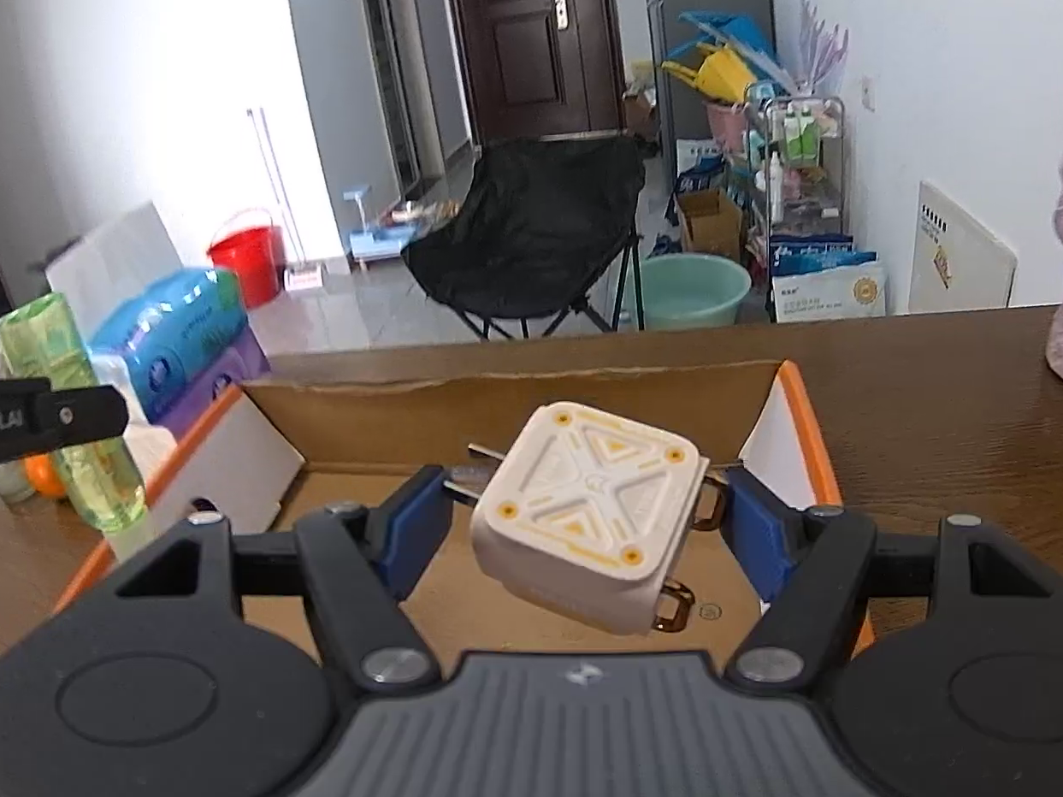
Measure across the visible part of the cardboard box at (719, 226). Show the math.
True size ≈ 21.4 cm
Endpoints: (680, 226), (742, 226)
Size in the image = 742 - 680 = 62 px
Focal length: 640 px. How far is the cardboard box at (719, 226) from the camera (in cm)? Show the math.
Distance from the camera = focal length · true size / size in the image = 640 · 21.4 / 62 = 220.9 cm
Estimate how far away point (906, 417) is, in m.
0.363
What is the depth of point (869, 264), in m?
1.497
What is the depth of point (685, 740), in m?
0.046
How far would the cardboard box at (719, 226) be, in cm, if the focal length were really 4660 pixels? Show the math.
Distance from the camera = focal length · true size / size in the image = 4660 · 21.4 / 62 = 1608.5 cm
